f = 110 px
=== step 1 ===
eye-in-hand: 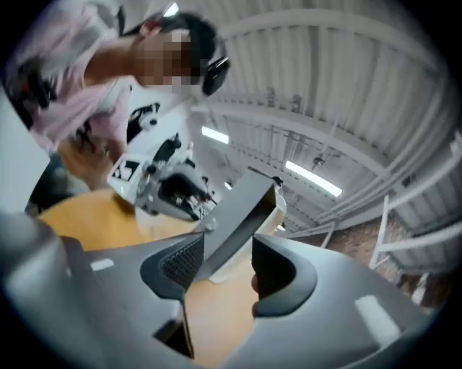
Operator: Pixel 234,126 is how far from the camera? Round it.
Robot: 3.1 metres, roughly.
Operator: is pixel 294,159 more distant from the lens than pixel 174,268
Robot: yes
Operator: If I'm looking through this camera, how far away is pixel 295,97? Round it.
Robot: Its depth is about 1.4 metres.
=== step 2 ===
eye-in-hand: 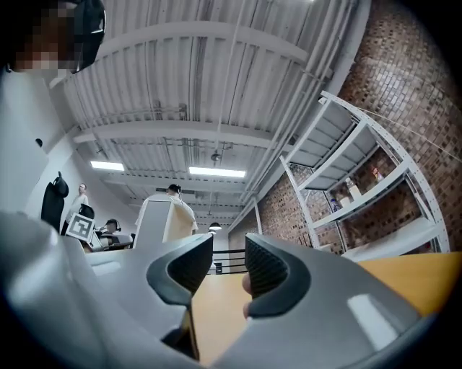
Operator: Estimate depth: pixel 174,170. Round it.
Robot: It's about 3.0 metres away.
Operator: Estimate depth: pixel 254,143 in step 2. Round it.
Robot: It's roughly 2.1 metres from the lens.
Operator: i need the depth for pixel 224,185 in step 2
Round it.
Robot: It's about 3.6 metres away.
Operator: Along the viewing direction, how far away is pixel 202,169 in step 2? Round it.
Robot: That's 2.2 metres.
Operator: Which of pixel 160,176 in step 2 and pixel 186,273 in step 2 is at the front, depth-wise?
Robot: Pixel 186,273 in step 2, I think.
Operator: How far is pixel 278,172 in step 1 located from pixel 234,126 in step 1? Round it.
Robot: The distance is about 2.0 metres.
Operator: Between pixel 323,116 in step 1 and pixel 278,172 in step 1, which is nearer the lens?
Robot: Pretty sure it's pixel 323,116 in step 1.
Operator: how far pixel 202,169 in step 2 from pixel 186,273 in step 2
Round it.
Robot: Estimated: 2.2 metres.
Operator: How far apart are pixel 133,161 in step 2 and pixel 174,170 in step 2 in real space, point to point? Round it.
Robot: ~1.3 metres
